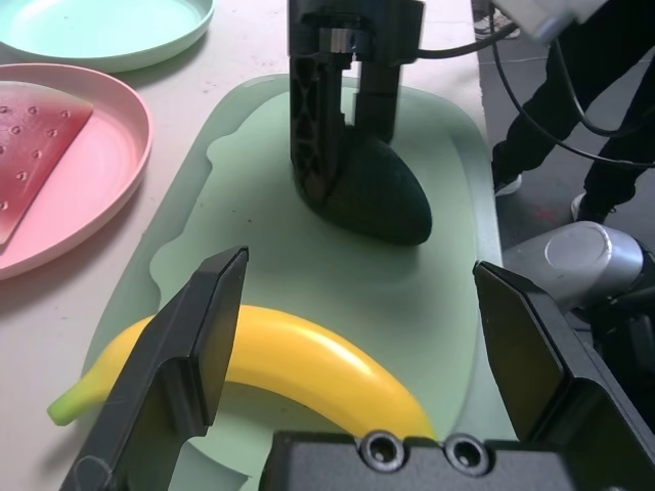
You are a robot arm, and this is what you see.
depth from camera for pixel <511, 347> That's 10.0 cm.
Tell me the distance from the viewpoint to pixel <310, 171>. 22.9 cm from the camera.
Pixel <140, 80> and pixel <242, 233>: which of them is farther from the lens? The farther one is pixel <140, 80>.
